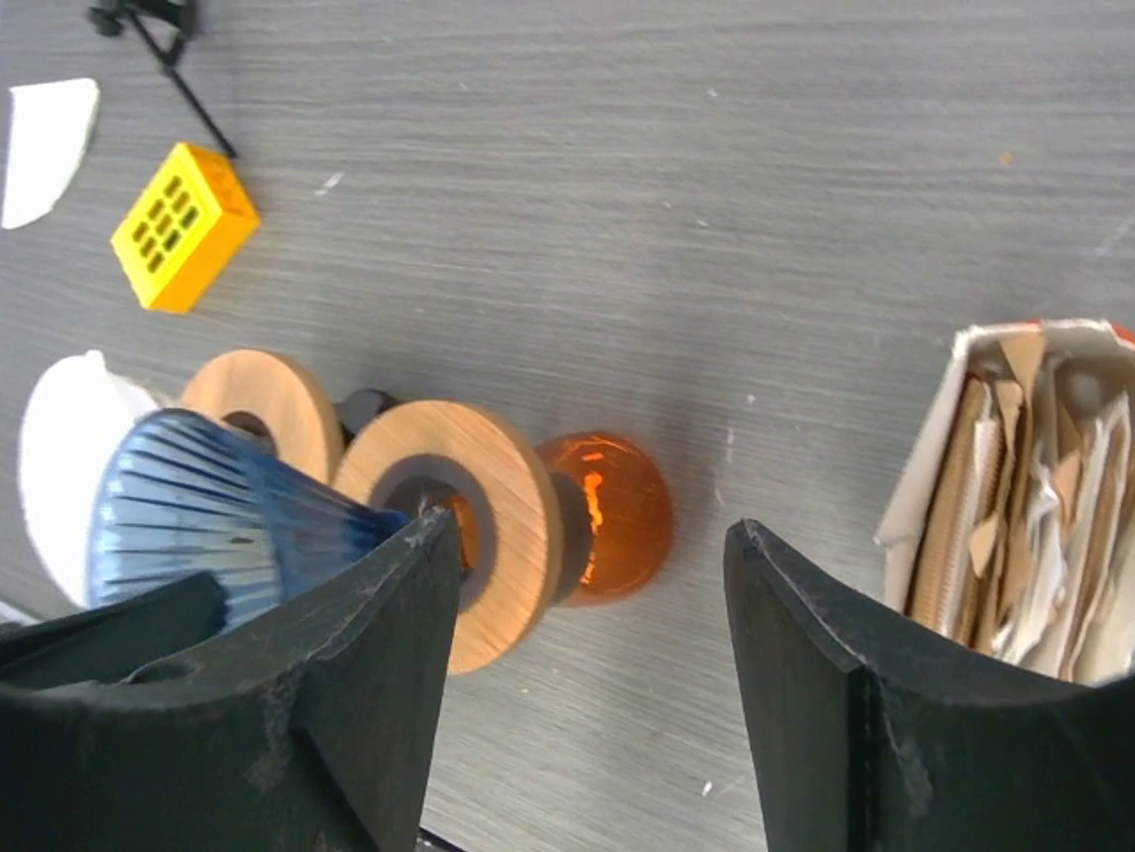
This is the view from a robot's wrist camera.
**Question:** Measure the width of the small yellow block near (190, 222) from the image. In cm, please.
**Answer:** To grasp the small yellow block near (190, 222), the gripper must open about 7.3 cm.

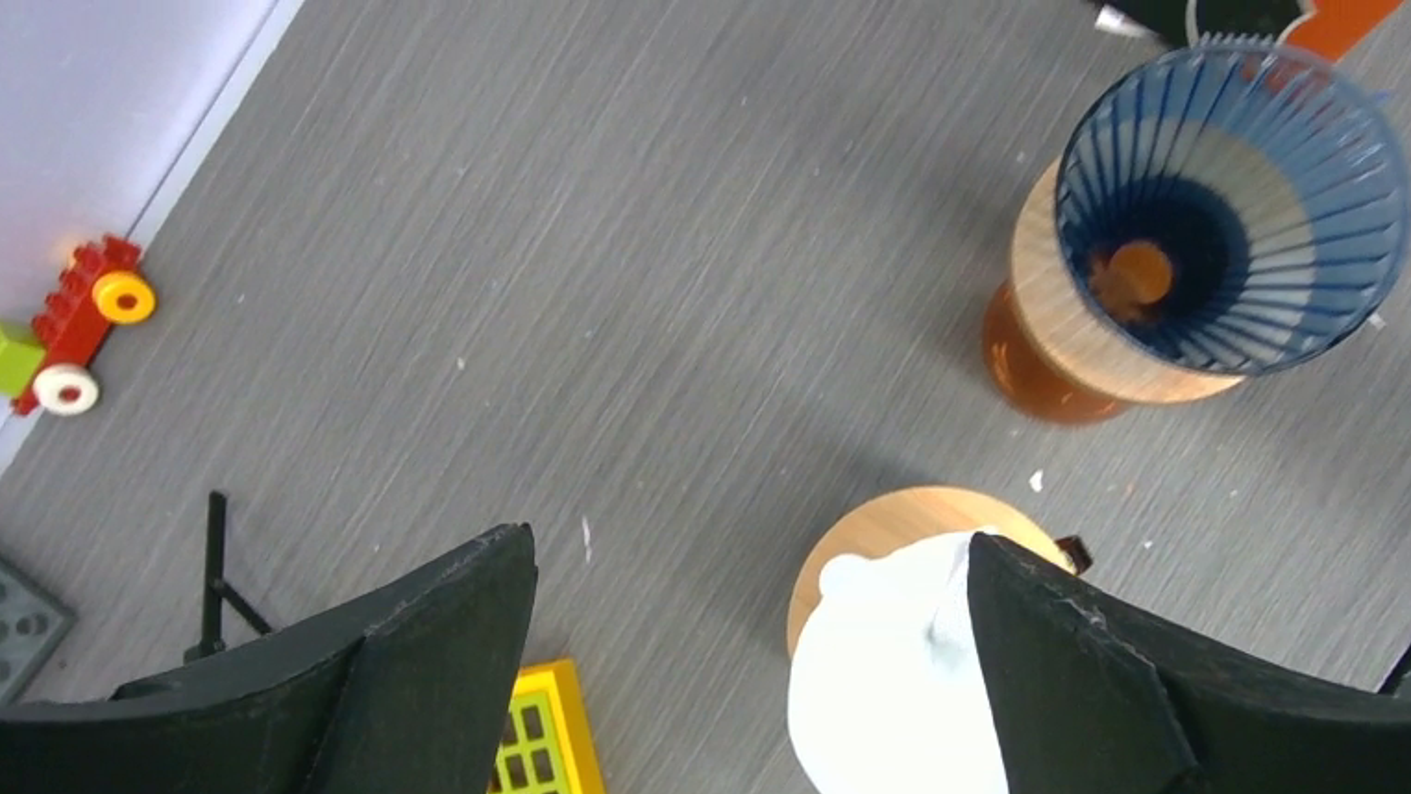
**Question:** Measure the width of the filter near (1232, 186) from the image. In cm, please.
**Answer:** To grasp the filter near (1232, 186), the gripper must open about 9.5 cm.

